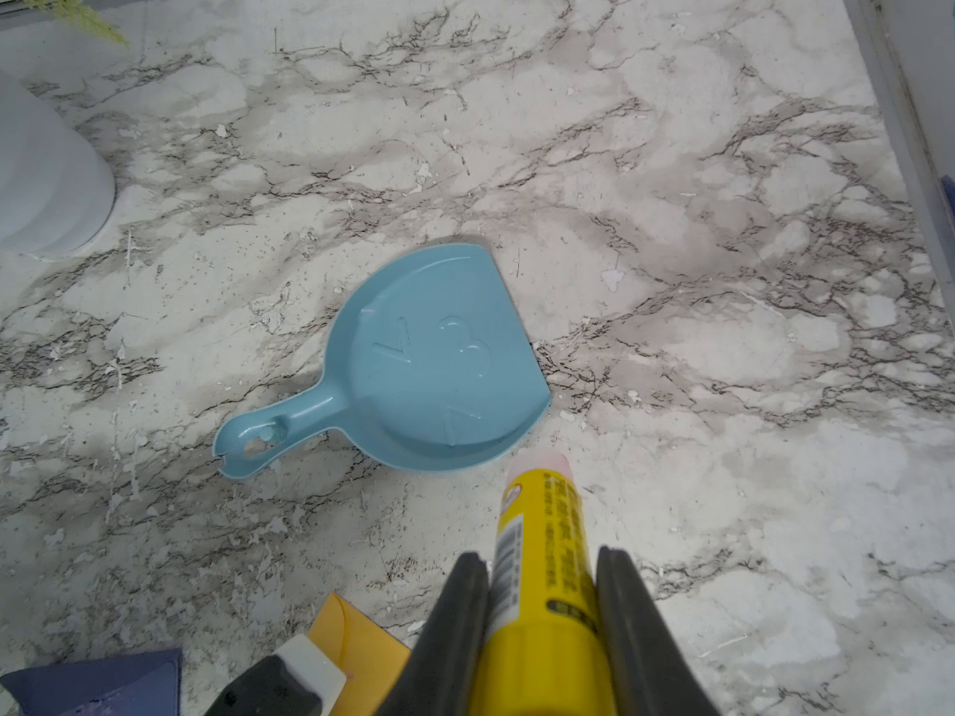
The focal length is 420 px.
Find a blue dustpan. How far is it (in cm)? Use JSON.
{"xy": [432, 388], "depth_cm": 28.9}
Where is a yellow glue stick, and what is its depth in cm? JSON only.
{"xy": [543, 673], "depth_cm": 6.0}
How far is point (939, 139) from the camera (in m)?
0.34
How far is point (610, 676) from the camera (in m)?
0.06
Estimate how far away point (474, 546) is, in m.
0.27
